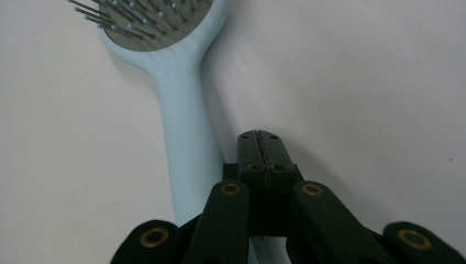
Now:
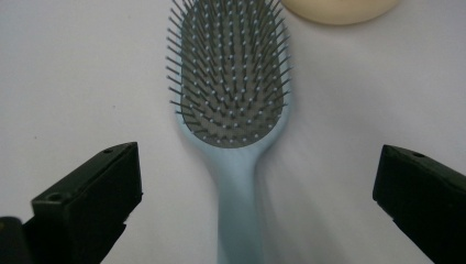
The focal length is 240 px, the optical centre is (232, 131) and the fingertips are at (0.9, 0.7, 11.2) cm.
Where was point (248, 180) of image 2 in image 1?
[191, 81]
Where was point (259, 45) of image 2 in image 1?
out of view
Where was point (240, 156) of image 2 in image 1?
[174, 56]
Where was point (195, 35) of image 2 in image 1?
out of view
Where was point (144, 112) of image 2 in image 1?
[69, 44]
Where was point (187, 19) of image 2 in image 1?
out of view
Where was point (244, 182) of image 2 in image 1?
[185, 83]
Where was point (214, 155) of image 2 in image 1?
[144, 63]
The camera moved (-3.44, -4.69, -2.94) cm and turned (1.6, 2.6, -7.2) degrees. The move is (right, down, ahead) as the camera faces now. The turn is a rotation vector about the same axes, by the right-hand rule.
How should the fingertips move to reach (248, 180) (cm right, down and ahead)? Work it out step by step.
Match in image 1: (191, 81)
Lens distortion: small
Corrected for the turn = (191, 81) rotated by (-1.6, -2.6, 7.2) degrees = (186, 82)
Shift in y = 82 - 180 = -98 px
Pixels from centre = 82 - 131 = -49 px
Depth = (focal length * move down - pixels from centre * move ahead) / shift = (240 * (-4.69) - (-49) * (-2.94)) / (-98) = (-1125.6 - 144.06) / (-98) = -1269.66 / (-98) = 13.0 cm
Right of the camera = (x - centre x) * depth / focal length = (248 - 232) * 13.0 / 240 = 0.9 cm
Down from the camera = (y - centre y) * depth / focal length = (180 - 131) * 13.0 / 240 = 2.7 cm
Offset = (right, down, depth) - fingertips = (0.9, 2.7, 13.0) - (0.9, 0.7, 11.2) = (0.0, 2.0, 1.8) cm
Between the fingers? no
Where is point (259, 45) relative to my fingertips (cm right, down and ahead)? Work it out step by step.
Match in image 1: out of view, so can't triangulate
Estimated depth ≈ 14.6 cm
Right of the camera = (x - centre x) * depth / focal length = (259 - 232) * 14.6 / 240 = 1.6 cm
Down from the camera = (y - centre y) * depth / focal length = (45 - 131) * 14.6 / 240 = -5.2 cm
Offset = (right, down, depth) - fingertips = (1.6, -5.2, 14.6) - (0.9, 0.7, 11.2) = (0.7, -5.9, 3.4) cm
Between the fingers? no
